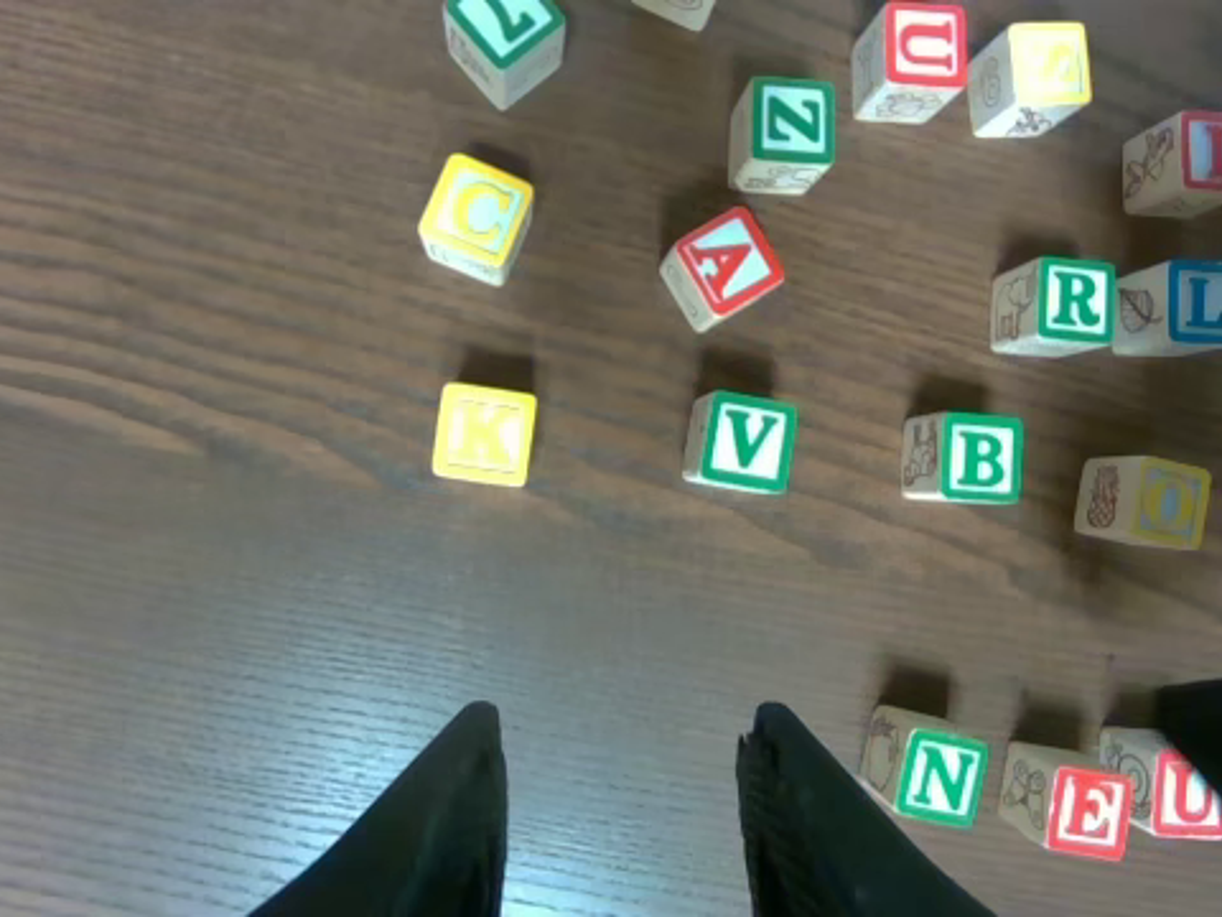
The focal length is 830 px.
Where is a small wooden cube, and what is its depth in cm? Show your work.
Location: (782, 123)
Edges: (779, 192), (788, 80)
Apparent span = sqrt((788 - 779)^2 + (192 - 80)^2) = 112 px
Physical span ≈ 3.7 cm
Distance = focal length * physical span / apparent span = 830 * 3.7 / 112 = 27.4 cm
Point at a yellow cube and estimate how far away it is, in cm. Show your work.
Location: (490, 416)
Edges: (477, 482), (491, 389)
Apparent span = sqrt((491 - 477)^2 + (482 - 389)^2) = 94 px
Physical span ≈ 3.0 cm
Distance = focal length * physical span / apparent span = 830 * 3.0 / 94 = 26.5 cm
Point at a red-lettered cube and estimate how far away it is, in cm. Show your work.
Location: (721, 266)
Edges: (675, 295), (768, 242)
Apparent span = sqrt((768 - 675)^2 + (295 - 242)^2) = 107 px
Physical span ≈ 3.6 cm
Distance = focal length * physical span / apparent span = 830 * 3.6 / 107 = 27.9 cm
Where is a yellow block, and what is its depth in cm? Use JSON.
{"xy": [1050, 42], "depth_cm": 29.4}
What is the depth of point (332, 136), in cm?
29.1
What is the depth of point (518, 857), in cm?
29.1
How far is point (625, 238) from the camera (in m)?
0.303
